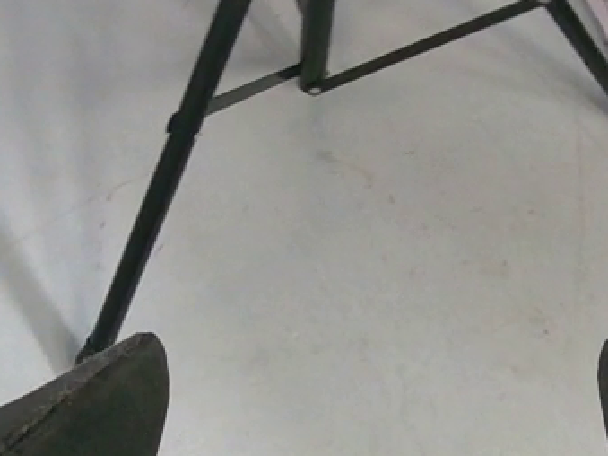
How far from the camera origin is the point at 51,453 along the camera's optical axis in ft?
0.340

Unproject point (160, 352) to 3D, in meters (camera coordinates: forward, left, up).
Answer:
(0.155, 0.028, -0.025)

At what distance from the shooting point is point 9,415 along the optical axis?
10.8 cm

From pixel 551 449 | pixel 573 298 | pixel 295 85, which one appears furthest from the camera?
pixel 295 85

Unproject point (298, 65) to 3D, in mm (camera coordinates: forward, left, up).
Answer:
(500, 2, 103)

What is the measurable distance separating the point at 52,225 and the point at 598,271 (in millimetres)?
344

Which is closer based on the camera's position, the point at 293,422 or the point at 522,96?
the point at 293,422

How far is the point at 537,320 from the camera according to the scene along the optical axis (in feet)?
1.548

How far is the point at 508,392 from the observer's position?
0.453 metres

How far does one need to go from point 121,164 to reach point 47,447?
413mm

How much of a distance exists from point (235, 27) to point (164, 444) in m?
0.230

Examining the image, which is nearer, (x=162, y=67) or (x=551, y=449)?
(x=551, y=449)

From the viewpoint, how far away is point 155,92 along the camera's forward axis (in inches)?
20.65

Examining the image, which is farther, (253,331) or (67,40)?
(67,40)

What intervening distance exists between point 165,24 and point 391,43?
0.514ft

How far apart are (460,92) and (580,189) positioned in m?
0.107

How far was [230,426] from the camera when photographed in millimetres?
439

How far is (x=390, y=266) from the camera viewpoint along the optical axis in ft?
1.582

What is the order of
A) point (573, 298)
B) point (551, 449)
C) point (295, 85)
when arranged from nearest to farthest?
1. point (551, 449)
2. point (573, 298)
3. point (295, 85)

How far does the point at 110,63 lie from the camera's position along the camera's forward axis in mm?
532

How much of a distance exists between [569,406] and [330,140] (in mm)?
229

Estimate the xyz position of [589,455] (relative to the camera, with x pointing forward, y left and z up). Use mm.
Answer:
(439, -171, -136)

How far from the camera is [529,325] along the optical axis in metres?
0.470
